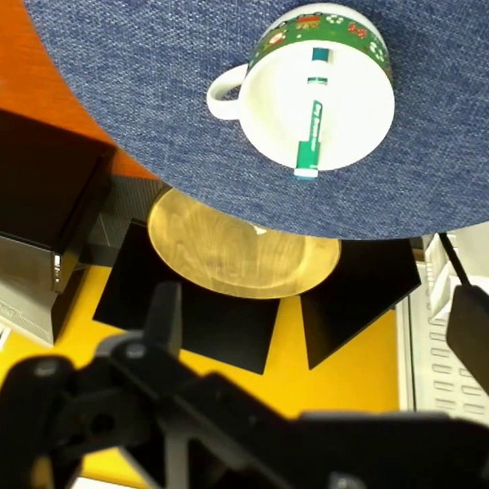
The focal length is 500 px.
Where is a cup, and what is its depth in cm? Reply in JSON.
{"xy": [328, 26], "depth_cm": 35.6}
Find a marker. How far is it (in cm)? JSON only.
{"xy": [316, 82], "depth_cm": 38.0}
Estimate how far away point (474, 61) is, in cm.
42.6
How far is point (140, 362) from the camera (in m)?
0.111
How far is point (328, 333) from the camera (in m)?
1.512
